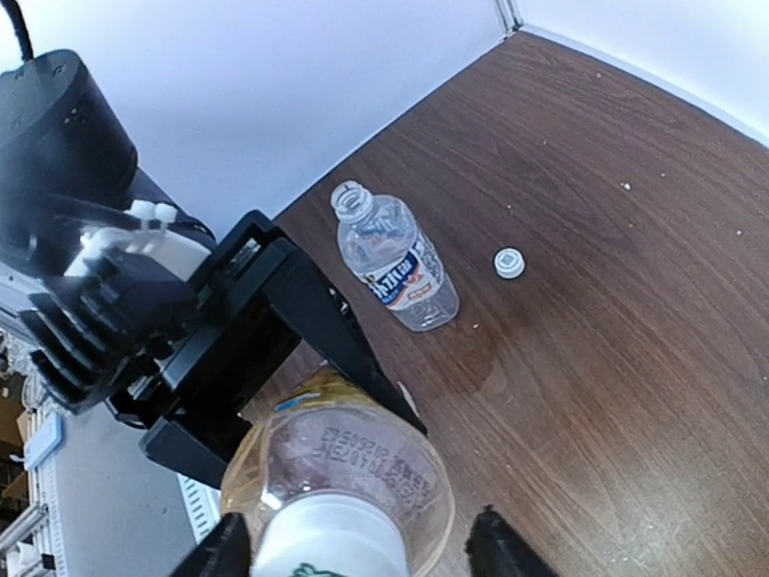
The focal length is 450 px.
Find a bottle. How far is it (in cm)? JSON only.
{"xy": [387, 249], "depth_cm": 36.1}
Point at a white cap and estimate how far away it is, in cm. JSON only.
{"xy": [329, 556], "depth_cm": 6.9}
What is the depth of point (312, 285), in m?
0.16
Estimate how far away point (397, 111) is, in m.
0.73
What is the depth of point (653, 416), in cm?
32.1
